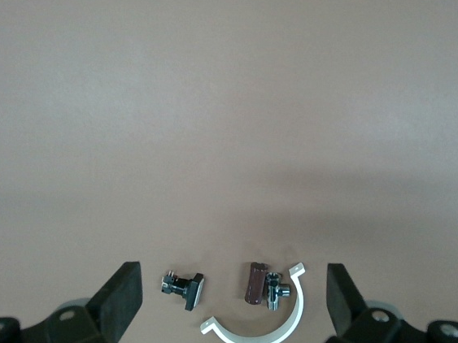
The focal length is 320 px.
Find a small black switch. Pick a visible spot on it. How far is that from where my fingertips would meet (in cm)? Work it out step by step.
Where the fingertips would meet: at (234, 281), depth ≈ 16.4 cm
Small black switch: at (184, 288), depth ≈ 50.0 cm
Ahead = object depth - fingertip depth = 50.0 - 16.4 = 33.6 cm
Right of the fingertips ≈ -10.1 cm
Down from the fingertips ≈ 13.9 cm
Total distance = √(ahead² + right² + down²) = √(33.6² + (-10.1)² + 13.9²) = 37.7 cm
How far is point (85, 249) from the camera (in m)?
0.51
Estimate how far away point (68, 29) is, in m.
0.48
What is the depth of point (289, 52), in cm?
50.5
